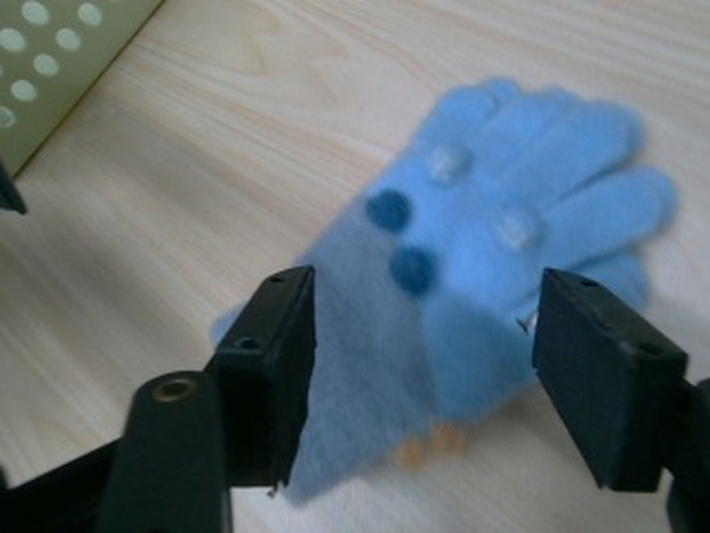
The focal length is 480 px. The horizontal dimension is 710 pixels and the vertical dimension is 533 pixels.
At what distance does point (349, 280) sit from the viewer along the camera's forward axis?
14.3 centimetres

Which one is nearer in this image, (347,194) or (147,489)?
(147,489)

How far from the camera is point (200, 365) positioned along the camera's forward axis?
0.174m

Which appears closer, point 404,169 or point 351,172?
point 404,169

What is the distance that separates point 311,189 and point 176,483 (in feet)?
0.458

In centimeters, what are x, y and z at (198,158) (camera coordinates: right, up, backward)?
(-6.5, 4.5, -20.5)

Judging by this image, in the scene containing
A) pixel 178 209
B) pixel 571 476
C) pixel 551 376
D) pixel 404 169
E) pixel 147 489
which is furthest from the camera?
pixel 178 209

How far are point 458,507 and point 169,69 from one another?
217 mm

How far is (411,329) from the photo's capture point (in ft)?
0.449

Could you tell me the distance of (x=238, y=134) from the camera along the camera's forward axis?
20.1 centimetres

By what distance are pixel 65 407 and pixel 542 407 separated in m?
0.173

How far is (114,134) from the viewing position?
0.227 meters

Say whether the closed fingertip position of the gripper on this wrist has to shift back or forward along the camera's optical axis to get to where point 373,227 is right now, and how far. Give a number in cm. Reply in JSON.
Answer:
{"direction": "forward", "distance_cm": 3.2}

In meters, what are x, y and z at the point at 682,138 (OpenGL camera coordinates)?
(0.099, 0.039, -0.140)

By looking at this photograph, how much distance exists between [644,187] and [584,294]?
2.71 inches

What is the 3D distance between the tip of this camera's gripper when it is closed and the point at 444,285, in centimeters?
2.7

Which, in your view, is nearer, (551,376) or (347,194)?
(551,376)

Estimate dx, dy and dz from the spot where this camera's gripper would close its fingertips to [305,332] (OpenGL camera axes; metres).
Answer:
(-0.024, -0.006, 0.019)

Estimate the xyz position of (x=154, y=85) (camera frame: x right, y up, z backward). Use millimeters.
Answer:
(-93, 84, -228)

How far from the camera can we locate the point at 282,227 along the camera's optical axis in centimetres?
18.0

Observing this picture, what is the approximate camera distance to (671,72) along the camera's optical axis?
0.147 meters

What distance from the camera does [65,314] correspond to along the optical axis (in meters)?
0.204

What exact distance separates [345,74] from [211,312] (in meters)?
0.105

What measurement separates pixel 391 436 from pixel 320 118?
0.121 metres

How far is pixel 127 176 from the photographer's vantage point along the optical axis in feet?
0.709

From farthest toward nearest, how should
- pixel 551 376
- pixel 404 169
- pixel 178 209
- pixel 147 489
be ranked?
pixel 178 209 > pixel 404 169 > pixel 551 376 > pixel 147 489

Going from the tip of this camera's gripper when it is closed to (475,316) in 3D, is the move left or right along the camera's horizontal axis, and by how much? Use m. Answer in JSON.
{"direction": "right", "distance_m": 0.019}
